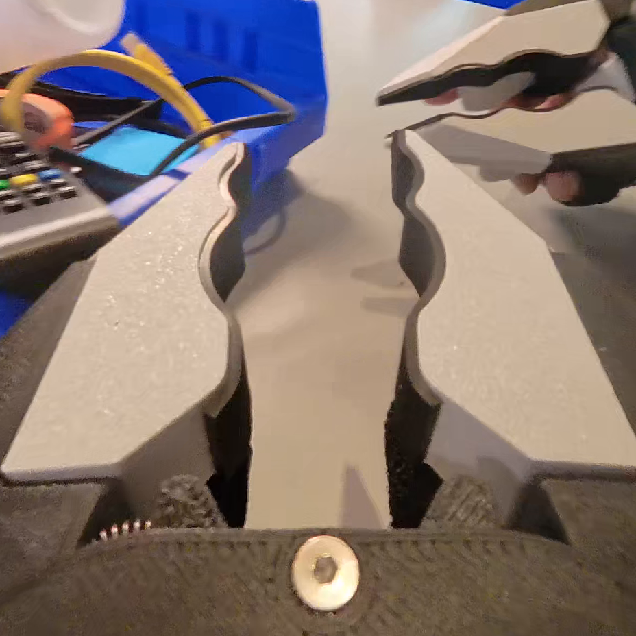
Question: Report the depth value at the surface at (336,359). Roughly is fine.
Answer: 0.24 meters

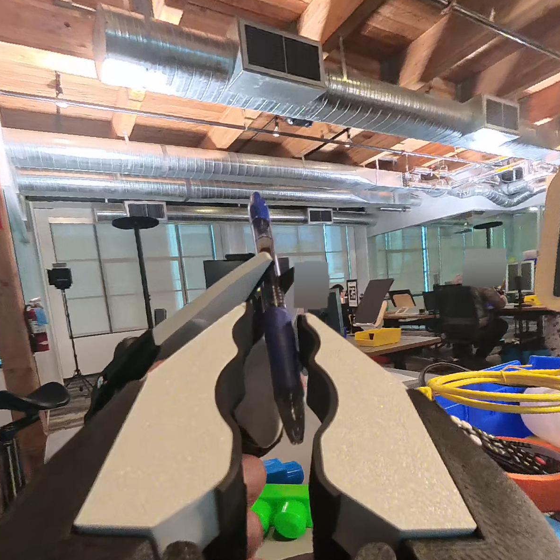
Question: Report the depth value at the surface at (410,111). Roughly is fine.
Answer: 3.81 meters

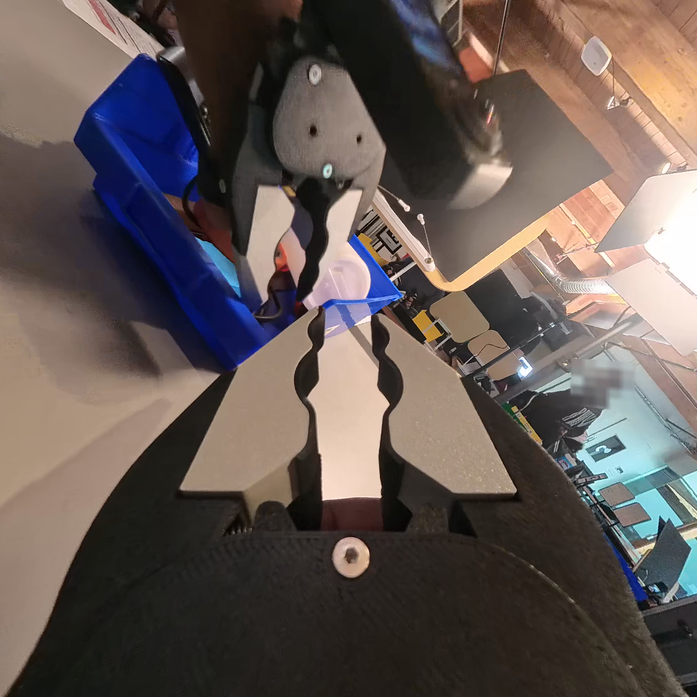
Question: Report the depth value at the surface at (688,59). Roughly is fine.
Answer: 2.31 meters

